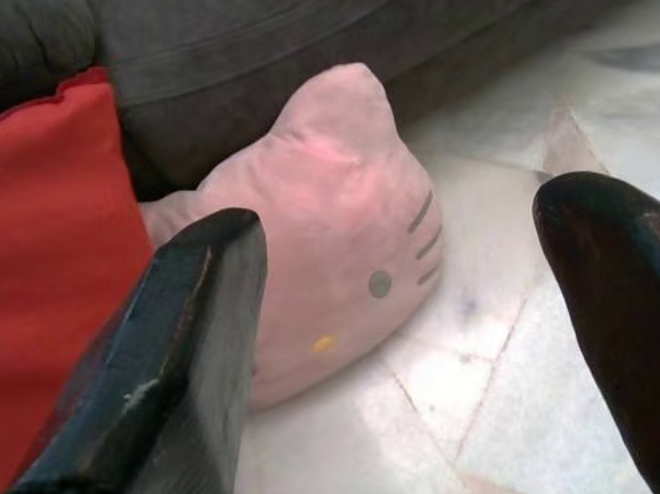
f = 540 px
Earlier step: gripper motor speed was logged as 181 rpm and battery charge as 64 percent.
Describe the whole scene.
A pink cat-face pillow rests on a pale, marble-like floor against something dark grey and padded. A red cloth item is on the left. Two dark gripper fingers reach in from the lower left and the right.
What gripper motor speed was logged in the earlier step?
The logged gripper motor speed was 181 rpm.
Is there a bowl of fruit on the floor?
No, there is no bowl of fruit in view.
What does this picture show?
A pink cat-face pillow lies on a pale floor, seen between two dark gripper fingers.
Depth reading at the pink cat-face pillow at (323, 230)?
23.4 inches
Depth check: which is nearer the camera, the spot at pixel (319, 43) or the spot at pixel (520, 346)?
the spot at pixel (319, 43)
depth of the spot at pixel (52, 231)
14.4 inches
